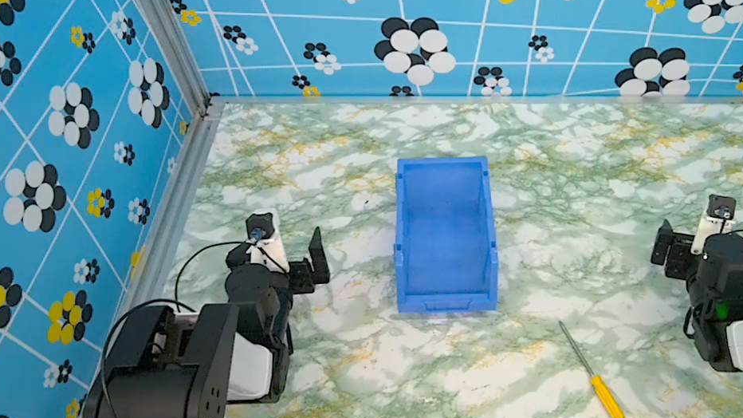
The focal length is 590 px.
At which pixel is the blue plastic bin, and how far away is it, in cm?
(444, 230), 102.7 cm
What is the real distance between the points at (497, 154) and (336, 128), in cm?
32.8
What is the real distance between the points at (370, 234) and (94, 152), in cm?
45.7
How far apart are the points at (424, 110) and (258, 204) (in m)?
0.38
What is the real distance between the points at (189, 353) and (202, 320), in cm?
3.5
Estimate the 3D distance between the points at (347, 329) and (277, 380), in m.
0.21
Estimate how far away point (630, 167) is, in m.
1.11
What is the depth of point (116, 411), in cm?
45.1
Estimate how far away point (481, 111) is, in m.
1.21
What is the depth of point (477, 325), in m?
0.92
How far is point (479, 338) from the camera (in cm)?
90.7
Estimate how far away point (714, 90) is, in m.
1.24
